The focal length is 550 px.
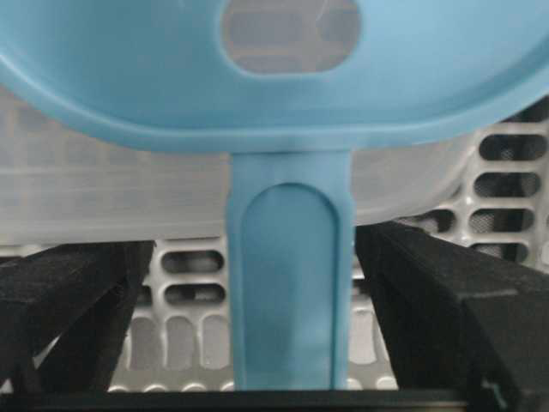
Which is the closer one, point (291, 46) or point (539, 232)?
point (291, 46)

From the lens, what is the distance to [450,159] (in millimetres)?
112

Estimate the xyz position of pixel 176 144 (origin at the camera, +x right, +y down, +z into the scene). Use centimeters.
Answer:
(-1.6, -1.1, 10.2)

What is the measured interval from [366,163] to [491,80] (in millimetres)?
29

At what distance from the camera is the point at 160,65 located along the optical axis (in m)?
0.10

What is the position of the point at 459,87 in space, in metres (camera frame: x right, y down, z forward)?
(0.035, -0.021, 0.099)

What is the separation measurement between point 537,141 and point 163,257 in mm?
142

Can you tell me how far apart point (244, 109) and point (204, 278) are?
117 mm

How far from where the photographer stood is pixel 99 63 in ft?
0.33

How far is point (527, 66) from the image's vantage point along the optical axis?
96mm

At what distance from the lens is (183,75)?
0.10 m

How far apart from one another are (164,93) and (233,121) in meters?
0.01

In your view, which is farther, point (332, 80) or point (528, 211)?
point (528, 211)

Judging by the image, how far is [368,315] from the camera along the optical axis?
214mm

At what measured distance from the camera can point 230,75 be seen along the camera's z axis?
10.1cm

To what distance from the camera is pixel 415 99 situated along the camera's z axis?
0.10 meters

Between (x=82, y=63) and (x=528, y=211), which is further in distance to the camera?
(x=528, y=211)

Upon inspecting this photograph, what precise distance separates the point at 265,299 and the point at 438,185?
0.04 metres

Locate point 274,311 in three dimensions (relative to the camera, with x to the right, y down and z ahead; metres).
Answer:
(0.002, 0.023, 0.117)

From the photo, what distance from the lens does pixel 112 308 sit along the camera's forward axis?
14.1 cm

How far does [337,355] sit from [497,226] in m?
0.11
